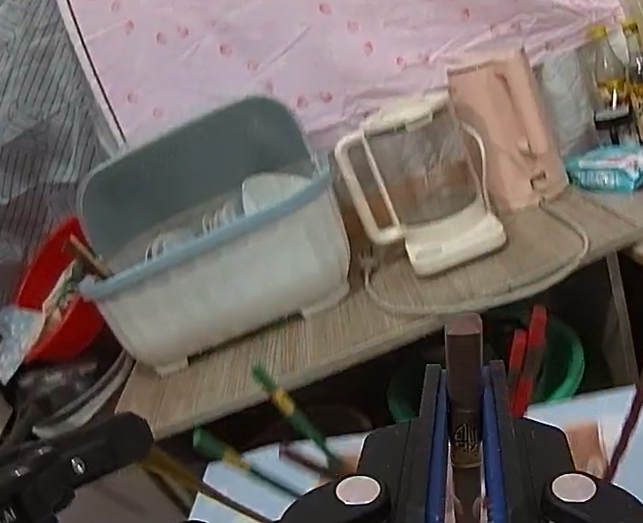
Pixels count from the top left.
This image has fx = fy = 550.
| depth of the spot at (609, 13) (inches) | 36.3 |
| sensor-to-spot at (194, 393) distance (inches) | 29.3 |
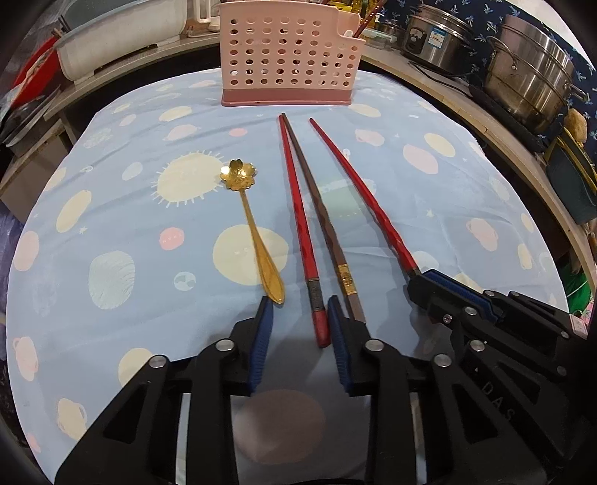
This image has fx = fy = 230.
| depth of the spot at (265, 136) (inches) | 8.5 |
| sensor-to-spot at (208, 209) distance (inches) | 6.3 |
